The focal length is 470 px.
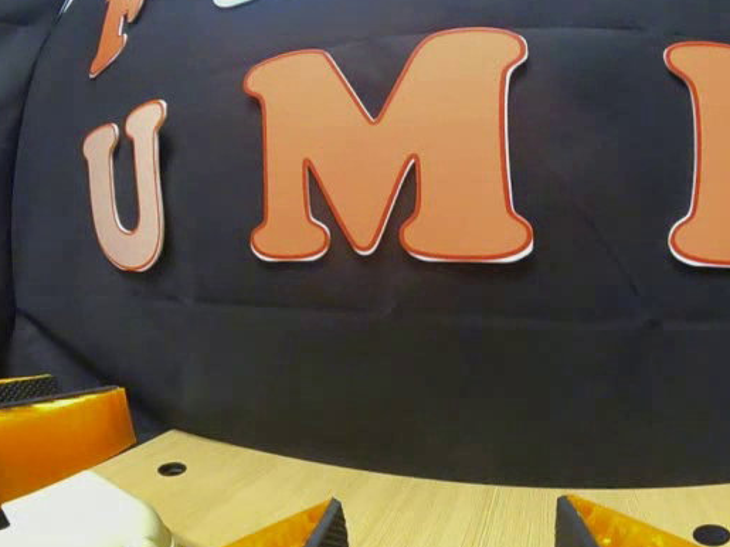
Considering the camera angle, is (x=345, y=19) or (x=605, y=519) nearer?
(x=605, y=519)

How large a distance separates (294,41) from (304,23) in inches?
1.39

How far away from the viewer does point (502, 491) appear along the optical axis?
588 mm

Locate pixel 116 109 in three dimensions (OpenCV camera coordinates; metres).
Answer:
(-0.509, -0.374, 0.766)

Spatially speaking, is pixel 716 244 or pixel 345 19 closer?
pixel 716 244

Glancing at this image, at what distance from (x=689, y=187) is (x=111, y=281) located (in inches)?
39.02

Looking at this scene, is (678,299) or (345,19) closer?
(678,299)

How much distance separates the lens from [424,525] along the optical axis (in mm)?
528

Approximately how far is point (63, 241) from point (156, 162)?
410 mm

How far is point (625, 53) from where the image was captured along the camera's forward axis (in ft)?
1.322

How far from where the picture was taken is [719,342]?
1.391ft

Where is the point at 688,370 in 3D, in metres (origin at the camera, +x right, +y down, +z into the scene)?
(0.396, 0.132, 0.449)

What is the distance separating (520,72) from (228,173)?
1.443ft

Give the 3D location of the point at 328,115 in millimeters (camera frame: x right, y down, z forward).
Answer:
(-54, -236, 570)

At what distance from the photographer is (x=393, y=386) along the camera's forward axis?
62.5 cm

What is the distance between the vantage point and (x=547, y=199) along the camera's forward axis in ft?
1.575

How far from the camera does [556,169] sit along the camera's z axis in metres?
0.468

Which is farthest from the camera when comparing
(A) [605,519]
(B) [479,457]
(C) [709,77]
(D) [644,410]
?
(B) [479,457]

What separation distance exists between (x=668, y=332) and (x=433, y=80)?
0.448 meters

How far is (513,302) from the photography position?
526mm

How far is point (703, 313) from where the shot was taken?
427 millimetres

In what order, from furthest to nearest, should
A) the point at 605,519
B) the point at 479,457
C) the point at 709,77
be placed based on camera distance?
the point at 479,457 → the point at 709,77 → the point at 605,519

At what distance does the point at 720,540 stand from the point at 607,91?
2.137 feet
